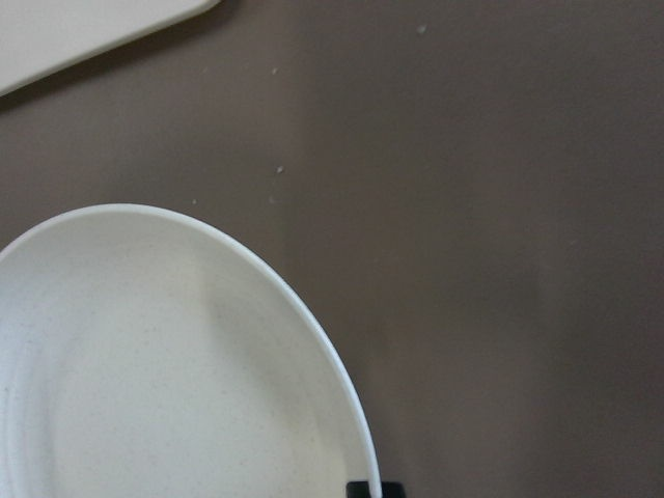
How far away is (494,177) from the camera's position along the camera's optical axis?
202mm

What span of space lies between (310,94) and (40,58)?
202 millimetres

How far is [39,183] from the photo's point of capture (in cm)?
32.7

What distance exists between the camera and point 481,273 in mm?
207

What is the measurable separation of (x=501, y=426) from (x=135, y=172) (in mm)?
242

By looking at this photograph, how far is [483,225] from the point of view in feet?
0.672

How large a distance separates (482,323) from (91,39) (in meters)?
0.278

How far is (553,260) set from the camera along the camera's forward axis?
0.637 feet

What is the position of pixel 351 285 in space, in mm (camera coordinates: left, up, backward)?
(-9, -19, -234)

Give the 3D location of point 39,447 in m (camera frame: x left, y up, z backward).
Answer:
(0.134, -0.091, -0.218)

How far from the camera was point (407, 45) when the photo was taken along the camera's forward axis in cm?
21.3

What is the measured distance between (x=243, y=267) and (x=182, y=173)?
10.9 cm

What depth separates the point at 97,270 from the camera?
20.0 centimetres

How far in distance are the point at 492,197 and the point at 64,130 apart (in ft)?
0.892

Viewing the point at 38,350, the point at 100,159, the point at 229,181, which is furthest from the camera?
the point at 100,159

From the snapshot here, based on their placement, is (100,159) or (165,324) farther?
(100,159)

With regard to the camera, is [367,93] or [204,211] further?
[204,211]

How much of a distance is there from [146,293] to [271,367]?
0.061m

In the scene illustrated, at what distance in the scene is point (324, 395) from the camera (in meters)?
0.184

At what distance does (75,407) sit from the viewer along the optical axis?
212 mm

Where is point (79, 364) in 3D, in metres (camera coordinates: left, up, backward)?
(0.111, -0.052, -0.210)

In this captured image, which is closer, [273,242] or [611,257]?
[611,257]

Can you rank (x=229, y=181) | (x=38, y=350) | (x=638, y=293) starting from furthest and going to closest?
(x=229, y=181) > (x=38, y=350) > (x=638, y=293)
